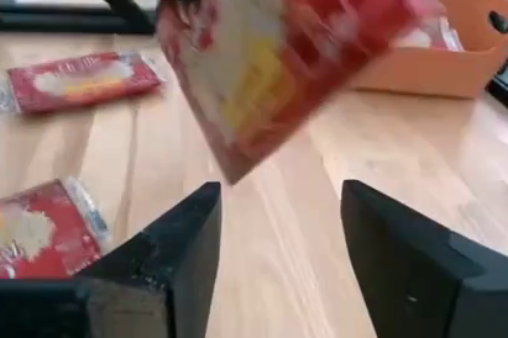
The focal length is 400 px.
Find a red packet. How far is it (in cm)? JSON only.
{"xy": [95, 78], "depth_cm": 45.9}
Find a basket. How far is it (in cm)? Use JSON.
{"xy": [441, 72], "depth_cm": 50.1}
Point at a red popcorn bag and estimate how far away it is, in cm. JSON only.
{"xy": [35, 236], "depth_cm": 28.3}
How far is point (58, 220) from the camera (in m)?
0.297
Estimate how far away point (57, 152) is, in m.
0.376
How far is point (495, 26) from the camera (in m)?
0.550
